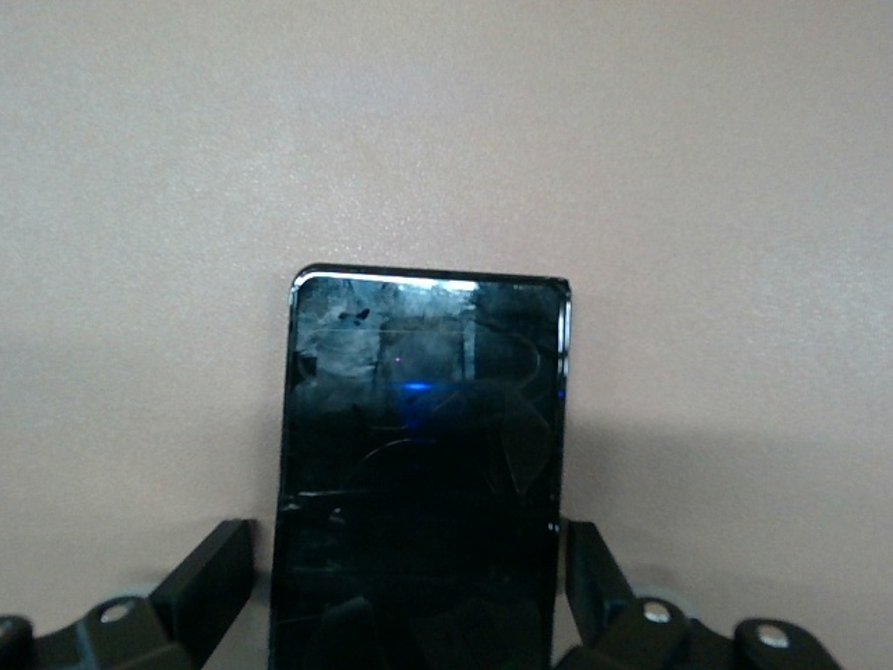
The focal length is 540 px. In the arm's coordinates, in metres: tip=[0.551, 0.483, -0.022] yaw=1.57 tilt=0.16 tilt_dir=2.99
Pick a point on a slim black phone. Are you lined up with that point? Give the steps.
Slim black phone: pixel (422, 466)
Where the gripper would land: (414, 533)
Offset right in the picture ≈ 0.003 m
Offset up in the picture ≈ 0.026 m
Picture right, in the arm's axes = (cos(yaw), sin(yaw)) = (cos(1.57), sin(1.57)) = (0.001, 1.000)
Picture up, in the arm's axes = (-sin(yaw), cos(yaw)) = (-1.000, 0.001)
Move = offset right × picture right + offset up × picture up = 0.003 × (0.001, 1.000) + 0.026 × (-1.000, 0.001) = (-0.026, 0.003) m
Goal = tip + move = (0.551, 0.483) + (-0.026, 0.003) = (0.525, 0.486) m
Length of the move = √((-0.026)² + 0.003²) = 0.026 m
Lined up (within 0.02 m)? 0.026 ≥ 0.02, so no
